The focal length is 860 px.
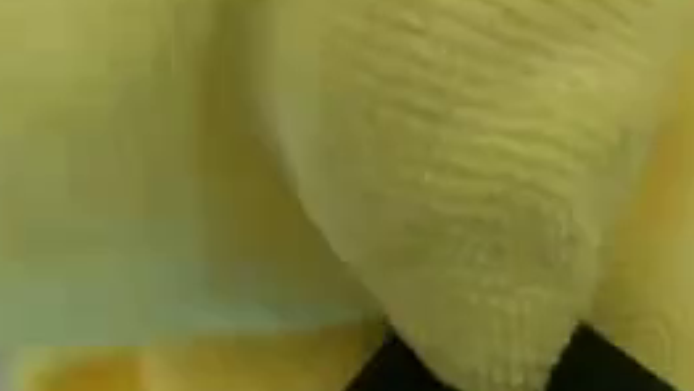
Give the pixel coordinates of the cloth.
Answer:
(249,85)

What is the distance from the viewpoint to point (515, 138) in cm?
7.8

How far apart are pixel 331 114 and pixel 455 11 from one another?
0.57 inches

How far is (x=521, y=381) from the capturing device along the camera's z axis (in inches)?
3.03

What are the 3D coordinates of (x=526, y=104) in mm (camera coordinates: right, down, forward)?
(17, -8, 78)

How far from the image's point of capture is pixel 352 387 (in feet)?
0.26

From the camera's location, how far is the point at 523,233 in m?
0.08

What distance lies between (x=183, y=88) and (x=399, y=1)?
23 mm

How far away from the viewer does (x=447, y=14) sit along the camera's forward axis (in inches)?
2.99

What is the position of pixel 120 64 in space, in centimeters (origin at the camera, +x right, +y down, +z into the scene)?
(-2.2, -1.3, 8.4)

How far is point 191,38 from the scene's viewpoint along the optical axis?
0.08 metres

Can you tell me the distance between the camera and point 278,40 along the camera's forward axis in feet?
0.26

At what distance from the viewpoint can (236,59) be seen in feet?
0.27
